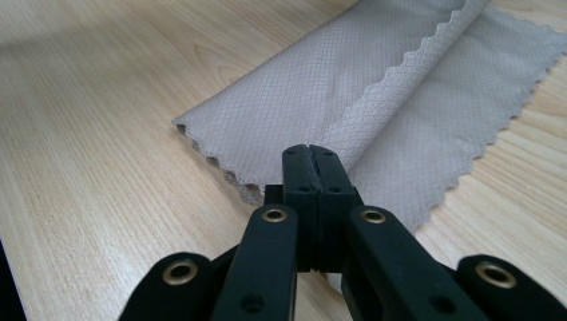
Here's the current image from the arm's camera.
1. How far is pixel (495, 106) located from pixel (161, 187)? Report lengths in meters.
0.191
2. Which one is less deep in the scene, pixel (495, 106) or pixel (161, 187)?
pixel (161, 187)
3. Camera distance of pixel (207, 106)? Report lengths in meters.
0.164
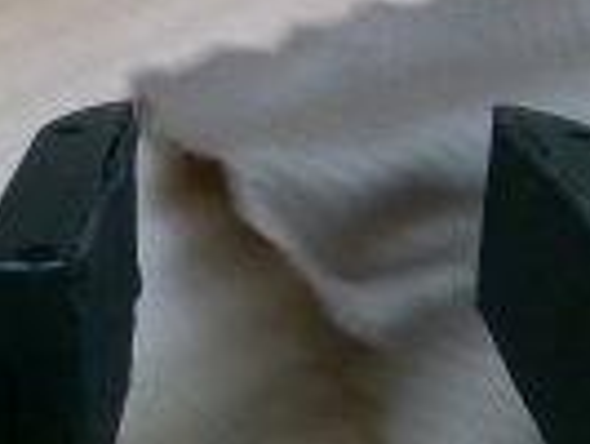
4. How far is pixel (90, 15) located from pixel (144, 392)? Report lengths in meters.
0.064
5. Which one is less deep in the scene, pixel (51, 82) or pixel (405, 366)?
pixel (405, 366)
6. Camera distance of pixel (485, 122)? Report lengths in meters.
0.149
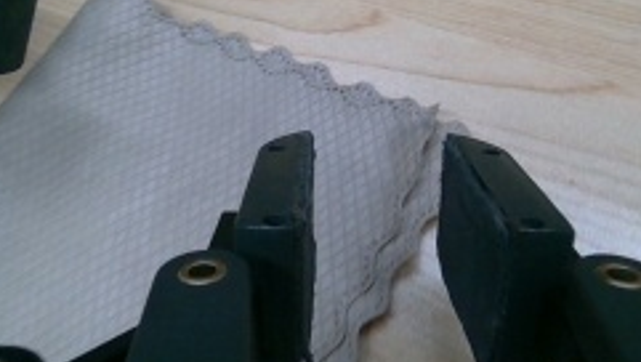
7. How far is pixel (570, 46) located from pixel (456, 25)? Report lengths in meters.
0.031
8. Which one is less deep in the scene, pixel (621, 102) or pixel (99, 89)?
pixel (621, 102)
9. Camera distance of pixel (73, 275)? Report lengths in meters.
0.146
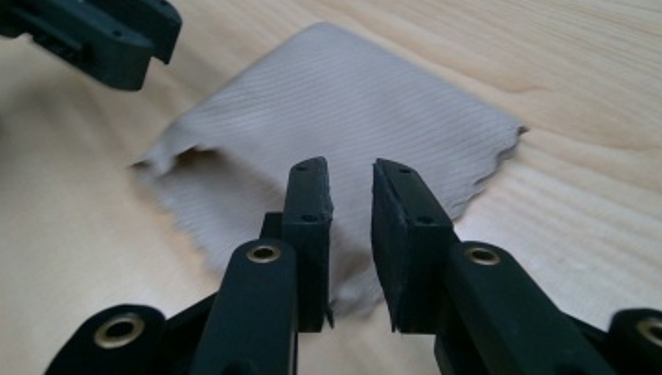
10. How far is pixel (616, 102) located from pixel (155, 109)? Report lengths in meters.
0.226
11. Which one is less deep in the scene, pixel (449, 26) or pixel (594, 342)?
pixel (594, 342)
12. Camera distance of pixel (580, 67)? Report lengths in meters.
0.194
